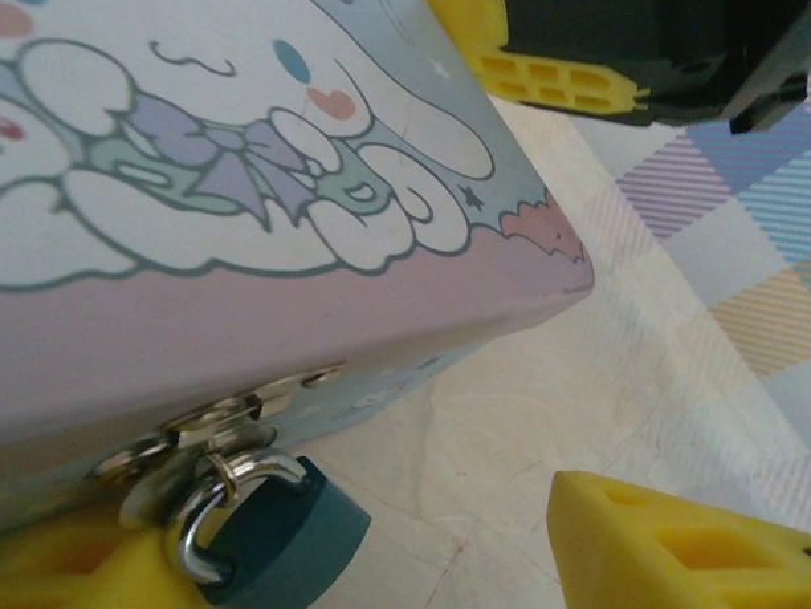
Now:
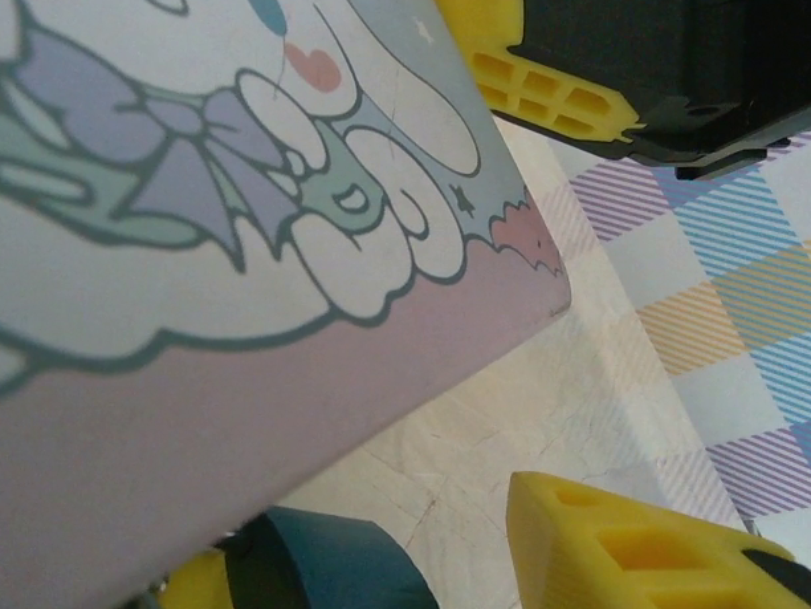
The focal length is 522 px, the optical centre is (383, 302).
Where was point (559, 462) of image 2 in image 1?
hidden
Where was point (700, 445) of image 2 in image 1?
[805, 451]
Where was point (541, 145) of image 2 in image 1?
[578, 148]
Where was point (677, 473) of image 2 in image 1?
[778, 487]
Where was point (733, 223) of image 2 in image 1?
[810, 201]
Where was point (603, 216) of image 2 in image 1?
[658, 213]
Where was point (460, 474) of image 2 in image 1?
[493, 514]
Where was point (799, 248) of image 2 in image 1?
out of view
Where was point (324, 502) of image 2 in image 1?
hidden
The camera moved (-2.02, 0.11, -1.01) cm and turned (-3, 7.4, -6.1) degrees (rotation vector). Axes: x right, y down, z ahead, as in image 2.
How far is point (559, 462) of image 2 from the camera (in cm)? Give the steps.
Same point in image 1: hidden, so can't triangulate
Estimated depth ~ 24.8 cm
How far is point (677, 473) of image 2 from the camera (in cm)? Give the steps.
Same point in image 1: (778, 487)
Lens distortion: small
With the camera's turn undone = (778, 487) rotated by (3, -7.4, 6.1) degrees = (658, 477)
Shift in x = 658 - 677 = -19 px
Pixels from centre = 658 - 383 = 275 px
Depth = (focal length * move right - pixels from centre * move ahead) / shift = (522 * (-2.02) - 275 * (-1.01)) / (-19) = (-1054.44 - (-277.75)) / (-19) = -776.69 / (-19) = 40.9 cm
